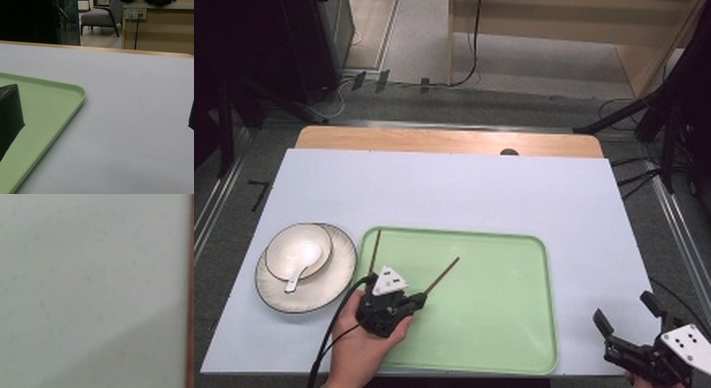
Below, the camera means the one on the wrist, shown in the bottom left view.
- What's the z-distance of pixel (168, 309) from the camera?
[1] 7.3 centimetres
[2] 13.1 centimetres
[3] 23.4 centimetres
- [2]
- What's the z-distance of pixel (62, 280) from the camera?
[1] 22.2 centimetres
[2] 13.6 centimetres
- [2]
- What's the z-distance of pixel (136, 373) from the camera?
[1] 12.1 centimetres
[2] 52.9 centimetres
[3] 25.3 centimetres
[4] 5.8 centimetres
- [1]
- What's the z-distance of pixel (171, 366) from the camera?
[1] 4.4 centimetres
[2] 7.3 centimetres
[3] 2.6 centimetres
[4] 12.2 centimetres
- [4]
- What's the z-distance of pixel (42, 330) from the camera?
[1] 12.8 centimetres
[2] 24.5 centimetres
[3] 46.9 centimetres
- [1]
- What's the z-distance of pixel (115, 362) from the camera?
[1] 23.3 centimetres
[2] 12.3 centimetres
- [2]
